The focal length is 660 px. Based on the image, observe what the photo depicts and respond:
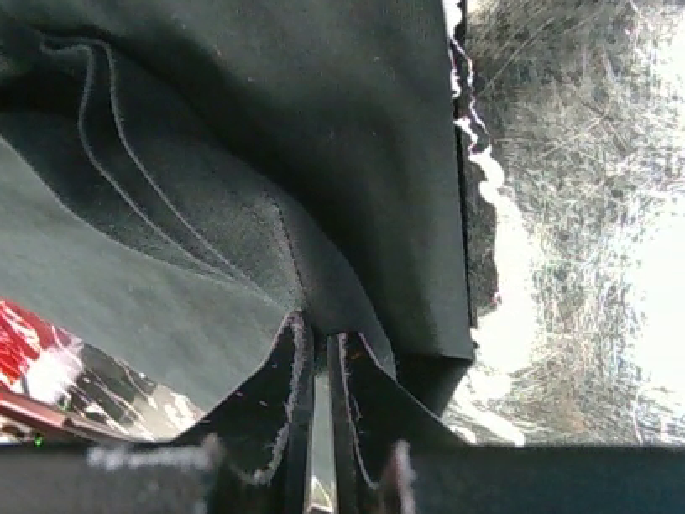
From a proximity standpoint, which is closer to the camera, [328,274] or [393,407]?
[393,407]

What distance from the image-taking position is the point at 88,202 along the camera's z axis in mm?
174

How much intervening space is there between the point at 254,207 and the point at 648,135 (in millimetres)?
90

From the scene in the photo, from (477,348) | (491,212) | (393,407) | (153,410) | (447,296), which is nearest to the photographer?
(393,407)

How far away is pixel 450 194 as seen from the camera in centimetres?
17.5

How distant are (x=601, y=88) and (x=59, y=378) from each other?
46.1cm

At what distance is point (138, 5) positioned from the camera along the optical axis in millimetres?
167

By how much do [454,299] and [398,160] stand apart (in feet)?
0.180

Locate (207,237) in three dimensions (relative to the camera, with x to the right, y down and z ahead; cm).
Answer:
(-3.3, -0.5, 15.9)

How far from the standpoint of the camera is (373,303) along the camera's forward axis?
0.704 feet

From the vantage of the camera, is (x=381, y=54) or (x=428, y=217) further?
(x=428, y=217)

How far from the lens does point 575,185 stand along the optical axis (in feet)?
0.524

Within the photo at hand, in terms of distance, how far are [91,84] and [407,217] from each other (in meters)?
0.092

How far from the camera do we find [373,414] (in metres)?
0.088

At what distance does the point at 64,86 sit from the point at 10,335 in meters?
0.334

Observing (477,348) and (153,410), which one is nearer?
(477,348)

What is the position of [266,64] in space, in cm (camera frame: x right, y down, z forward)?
(-1.9, -4.9, 16.5)

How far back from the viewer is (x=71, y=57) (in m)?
0.180

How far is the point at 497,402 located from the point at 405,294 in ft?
0.228

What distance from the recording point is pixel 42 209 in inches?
8.51

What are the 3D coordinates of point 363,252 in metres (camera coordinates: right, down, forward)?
(0.006, -0.001, 0.199)

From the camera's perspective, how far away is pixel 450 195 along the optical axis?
0.574 ft

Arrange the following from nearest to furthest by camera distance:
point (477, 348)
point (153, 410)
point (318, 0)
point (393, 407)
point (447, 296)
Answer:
point (393, 407)
point (318, 0)
point (447, 296)
point (477, 348)
point (153, 410)
